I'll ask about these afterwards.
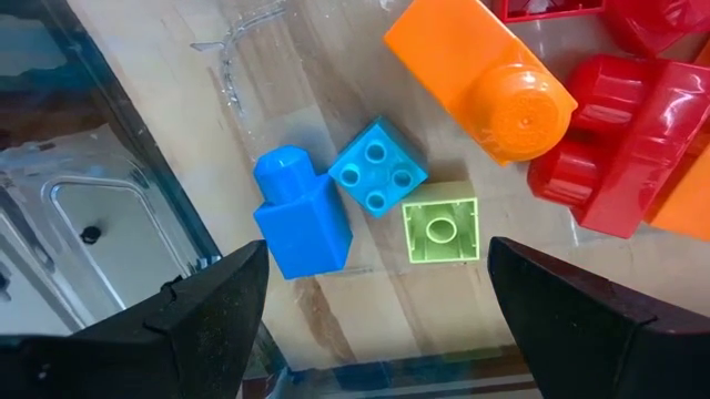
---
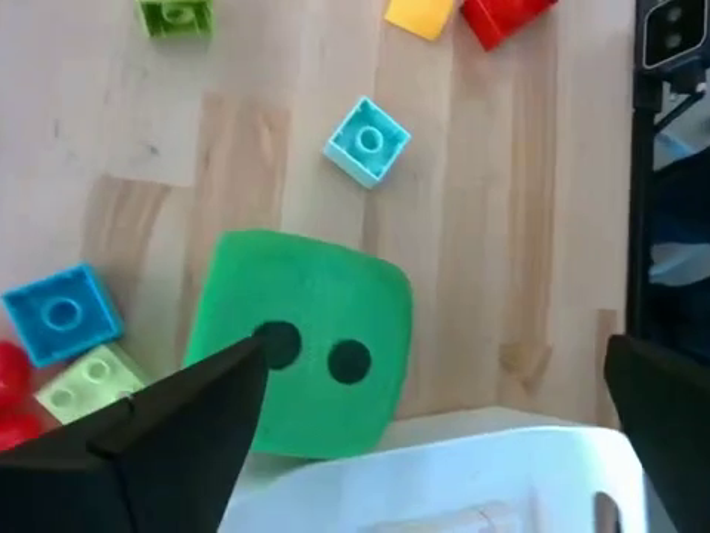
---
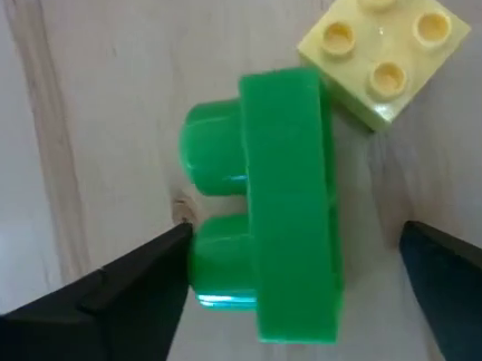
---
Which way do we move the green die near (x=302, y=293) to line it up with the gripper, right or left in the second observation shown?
Right.
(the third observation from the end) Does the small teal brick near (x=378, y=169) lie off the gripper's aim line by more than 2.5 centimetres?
No.
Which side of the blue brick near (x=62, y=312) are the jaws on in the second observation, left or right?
Right.
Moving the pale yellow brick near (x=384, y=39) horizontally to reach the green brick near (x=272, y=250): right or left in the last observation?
Left.
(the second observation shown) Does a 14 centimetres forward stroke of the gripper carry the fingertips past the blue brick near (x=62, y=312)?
Yes.
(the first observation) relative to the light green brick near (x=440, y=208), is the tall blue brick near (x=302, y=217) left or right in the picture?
Left.
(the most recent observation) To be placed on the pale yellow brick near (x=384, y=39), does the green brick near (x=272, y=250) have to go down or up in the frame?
Up.
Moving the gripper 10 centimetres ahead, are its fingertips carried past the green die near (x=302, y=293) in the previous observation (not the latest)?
Yes.
